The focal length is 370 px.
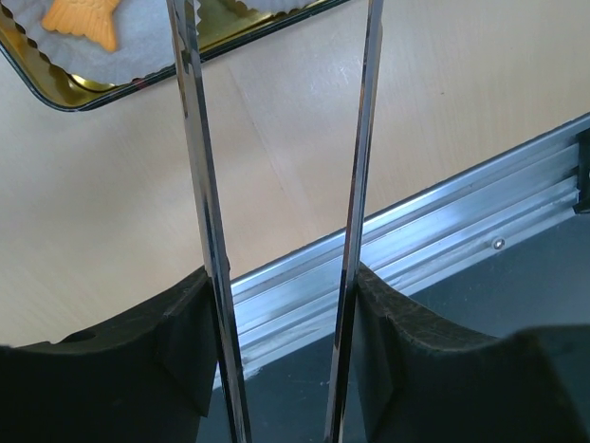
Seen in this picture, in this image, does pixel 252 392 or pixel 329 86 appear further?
pixel 252 392

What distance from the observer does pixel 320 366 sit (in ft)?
1.078

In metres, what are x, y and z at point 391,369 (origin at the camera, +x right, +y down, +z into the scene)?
(0.021, 0.032, 0.079)

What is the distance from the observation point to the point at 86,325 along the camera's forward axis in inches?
9.91

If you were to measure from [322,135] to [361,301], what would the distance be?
0.141 meters

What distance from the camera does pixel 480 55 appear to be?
0.231 meters

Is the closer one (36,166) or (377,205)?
(36,166)

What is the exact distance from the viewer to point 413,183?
26.4 cm

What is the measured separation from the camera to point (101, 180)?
8.27 inches

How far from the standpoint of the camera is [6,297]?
0.228 m

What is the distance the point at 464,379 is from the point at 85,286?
0.247m

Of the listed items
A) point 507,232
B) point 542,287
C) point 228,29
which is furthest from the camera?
point 542,287

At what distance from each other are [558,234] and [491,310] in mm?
92

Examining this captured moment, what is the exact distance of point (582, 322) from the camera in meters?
0.402

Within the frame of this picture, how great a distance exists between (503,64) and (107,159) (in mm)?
250

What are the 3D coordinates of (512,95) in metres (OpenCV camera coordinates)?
(0.149, -0.086, 0.250)

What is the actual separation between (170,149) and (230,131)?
1.41 inches

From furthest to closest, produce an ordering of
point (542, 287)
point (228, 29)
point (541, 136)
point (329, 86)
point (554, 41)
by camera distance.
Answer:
point (542, 287) → point (541, 136) → point (554, 41) → point (329, 86) → point (228, 29)

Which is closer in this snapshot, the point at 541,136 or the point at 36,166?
the point at 36,166

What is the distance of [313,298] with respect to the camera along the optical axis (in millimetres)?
290

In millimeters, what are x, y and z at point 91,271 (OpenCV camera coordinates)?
(-129, 32, 234)

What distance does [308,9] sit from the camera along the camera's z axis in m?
0.173

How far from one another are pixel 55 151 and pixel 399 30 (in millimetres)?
201
